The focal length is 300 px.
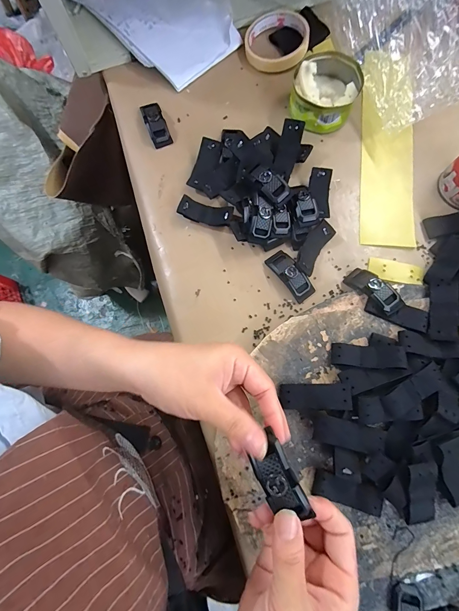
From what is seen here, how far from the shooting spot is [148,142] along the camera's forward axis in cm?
39.7

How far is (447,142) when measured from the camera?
386mm

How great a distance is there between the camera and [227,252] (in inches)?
14.15

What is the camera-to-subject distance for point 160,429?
0.36 m

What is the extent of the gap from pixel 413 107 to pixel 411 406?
1.259ft

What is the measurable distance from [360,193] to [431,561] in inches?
15.49

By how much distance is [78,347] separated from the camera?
0.24 m

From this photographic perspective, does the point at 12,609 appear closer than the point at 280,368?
Yes

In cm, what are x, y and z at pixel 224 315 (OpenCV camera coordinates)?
(-0.6, 1.1, 34.1)

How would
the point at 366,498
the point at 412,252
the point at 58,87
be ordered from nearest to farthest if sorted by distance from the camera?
the point at 366,498 → the point at 412,252 → the point at 58,87

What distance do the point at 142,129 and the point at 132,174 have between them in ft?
0.20

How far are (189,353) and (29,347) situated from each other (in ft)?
0.49

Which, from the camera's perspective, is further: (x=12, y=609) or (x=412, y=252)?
(x=412, y=252)

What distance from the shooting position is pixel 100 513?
20.0cm

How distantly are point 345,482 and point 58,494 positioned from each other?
0.24 meters

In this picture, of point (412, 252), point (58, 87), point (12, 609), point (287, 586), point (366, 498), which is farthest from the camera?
point (58, 87)

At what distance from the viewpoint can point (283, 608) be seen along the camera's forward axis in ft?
0.59

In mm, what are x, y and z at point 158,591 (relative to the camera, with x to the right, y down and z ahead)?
(-54, 220, 227)

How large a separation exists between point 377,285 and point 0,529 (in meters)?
0.35

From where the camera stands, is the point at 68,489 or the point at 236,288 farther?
the point at 236,288

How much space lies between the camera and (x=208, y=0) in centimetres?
42.0

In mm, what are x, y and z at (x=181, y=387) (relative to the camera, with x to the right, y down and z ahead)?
(-33, 58, 207)

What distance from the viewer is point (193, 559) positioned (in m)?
0.34
